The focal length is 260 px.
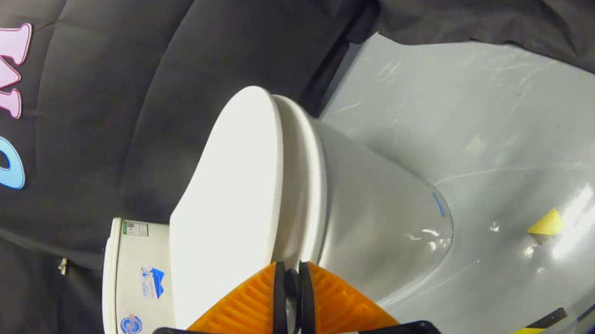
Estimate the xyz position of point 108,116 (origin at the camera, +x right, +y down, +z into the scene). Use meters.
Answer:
(-0.626, -0.185, 0.665)

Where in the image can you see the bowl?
(378, 215)

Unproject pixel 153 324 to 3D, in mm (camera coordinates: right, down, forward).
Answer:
(-273, 355, 341)

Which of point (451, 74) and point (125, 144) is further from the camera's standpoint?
point (125, 144)

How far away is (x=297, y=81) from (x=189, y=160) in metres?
0.53

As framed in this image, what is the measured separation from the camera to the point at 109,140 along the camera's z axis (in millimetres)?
721

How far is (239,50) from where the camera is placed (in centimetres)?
72.1

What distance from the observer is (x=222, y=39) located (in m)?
0.67

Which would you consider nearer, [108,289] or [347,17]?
[108,289]

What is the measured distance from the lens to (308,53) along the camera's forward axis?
83.1 centimetres

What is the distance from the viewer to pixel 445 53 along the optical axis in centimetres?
50.8

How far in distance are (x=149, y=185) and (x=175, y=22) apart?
0.72 meters

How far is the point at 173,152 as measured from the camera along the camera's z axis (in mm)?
874

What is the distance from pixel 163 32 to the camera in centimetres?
57.0

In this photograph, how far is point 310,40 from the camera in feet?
2.61

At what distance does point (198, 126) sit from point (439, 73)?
781mm

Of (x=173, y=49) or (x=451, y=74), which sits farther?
(x=173, y=49)

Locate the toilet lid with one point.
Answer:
[227,199]

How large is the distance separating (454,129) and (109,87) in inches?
37.68
